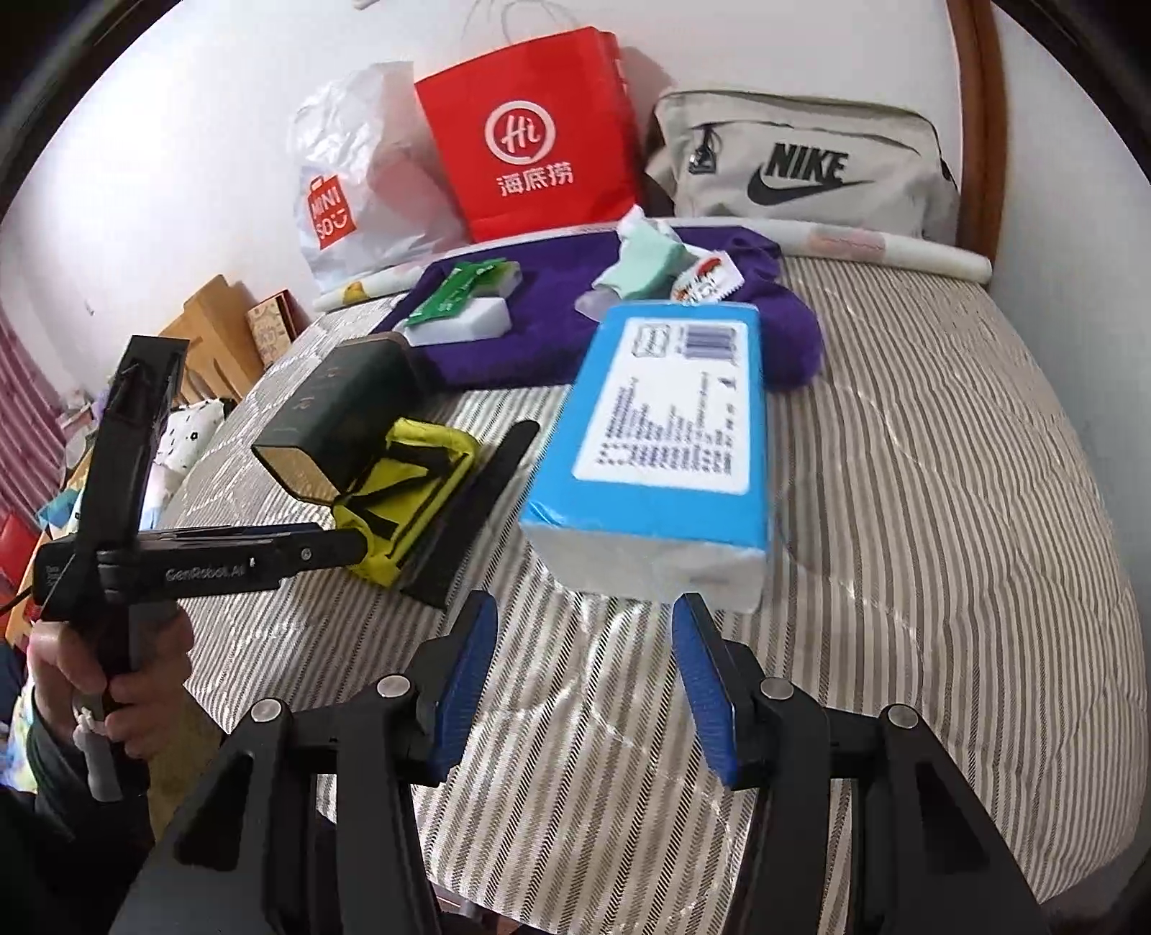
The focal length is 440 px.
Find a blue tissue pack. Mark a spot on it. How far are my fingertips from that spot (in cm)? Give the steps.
Where the fingertips would meet: at (588, 611), depth ≈ 12.9 cm
Blue tissue pack: at (649, 488), depth ≈ 15.3 cm
Forward = object depth - fingertip depth = 15.3 - 12.9 = 2.4 cm
Right of the fingertips ≈ 2.1 cm
Down from the fingertips ≈ -3.7 cm
Distance = √(forward² + right² + down²) = √(2.4² + 2.1² + (-3.7)²) = 4.9 cm
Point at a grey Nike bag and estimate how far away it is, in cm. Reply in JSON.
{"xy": [737, 154], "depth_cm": 34.0}
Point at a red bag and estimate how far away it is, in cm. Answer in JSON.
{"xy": [533, 124], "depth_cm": 37.3}
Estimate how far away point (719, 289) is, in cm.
27.3
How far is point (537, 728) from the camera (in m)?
0.17
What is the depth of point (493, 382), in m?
0.31
